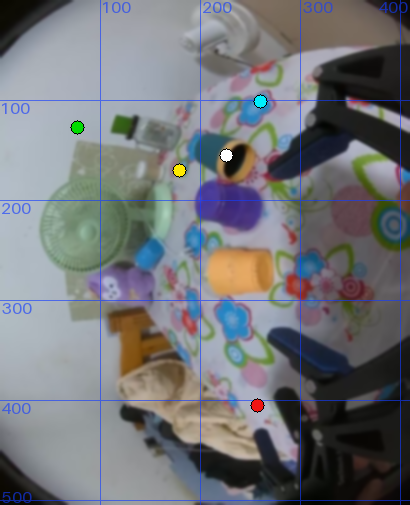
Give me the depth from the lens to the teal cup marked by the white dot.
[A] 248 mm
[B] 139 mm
[A] 248 mm

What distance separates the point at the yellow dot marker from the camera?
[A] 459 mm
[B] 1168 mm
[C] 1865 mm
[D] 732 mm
[A] 459 mm

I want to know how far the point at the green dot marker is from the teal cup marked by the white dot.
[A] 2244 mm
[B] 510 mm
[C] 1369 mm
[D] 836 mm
[B] 510 mm

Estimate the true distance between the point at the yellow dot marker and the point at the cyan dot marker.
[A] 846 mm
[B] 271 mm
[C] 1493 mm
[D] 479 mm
[B] 271 mm

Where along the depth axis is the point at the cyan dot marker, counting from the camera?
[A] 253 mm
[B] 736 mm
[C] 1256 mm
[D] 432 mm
[A] 253 mm

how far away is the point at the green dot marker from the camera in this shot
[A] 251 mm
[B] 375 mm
[B] 375 mm

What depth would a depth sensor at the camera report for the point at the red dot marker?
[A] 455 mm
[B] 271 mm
[B] 271 mm

